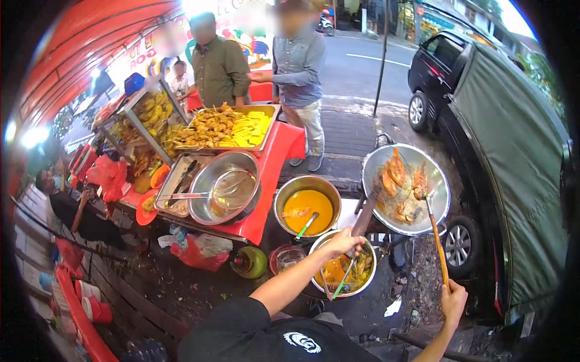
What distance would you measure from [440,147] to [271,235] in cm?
237.8

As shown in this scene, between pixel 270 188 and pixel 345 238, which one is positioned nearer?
pixel 345 238

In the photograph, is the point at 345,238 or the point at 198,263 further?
the point at 198,263

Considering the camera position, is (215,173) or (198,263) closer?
(215,173)

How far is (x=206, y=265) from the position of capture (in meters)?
1.070

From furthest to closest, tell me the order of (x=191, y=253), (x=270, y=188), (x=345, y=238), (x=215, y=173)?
(x=191, y=253)
(x=270, y=188)
(x=215, y=173)
(x=345, y=238)

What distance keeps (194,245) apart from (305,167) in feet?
4.301

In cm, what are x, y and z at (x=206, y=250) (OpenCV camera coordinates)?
(-50.3, 37.5, 95.8)

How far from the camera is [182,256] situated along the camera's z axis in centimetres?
99.7

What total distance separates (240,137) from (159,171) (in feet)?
1.754

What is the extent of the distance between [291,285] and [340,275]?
540mm

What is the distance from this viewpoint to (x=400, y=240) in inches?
52.39

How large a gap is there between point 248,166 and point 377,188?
1.952ft

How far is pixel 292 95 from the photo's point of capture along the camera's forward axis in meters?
1.229

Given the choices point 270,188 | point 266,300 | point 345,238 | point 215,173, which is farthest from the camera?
point 270,188

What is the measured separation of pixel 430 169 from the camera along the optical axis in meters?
0.852

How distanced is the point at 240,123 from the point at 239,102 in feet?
1.653

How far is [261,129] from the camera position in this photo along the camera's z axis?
2.883ft

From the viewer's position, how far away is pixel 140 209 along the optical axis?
2.578 feet

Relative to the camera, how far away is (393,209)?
0.829 meters

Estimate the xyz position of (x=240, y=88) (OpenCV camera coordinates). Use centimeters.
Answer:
(-37.9, -70.3, 116.4)

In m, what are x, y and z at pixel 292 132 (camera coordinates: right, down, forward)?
(-0.004, -0.299, 0.988)

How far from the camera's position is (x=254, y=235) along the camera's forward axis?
0.739 metres
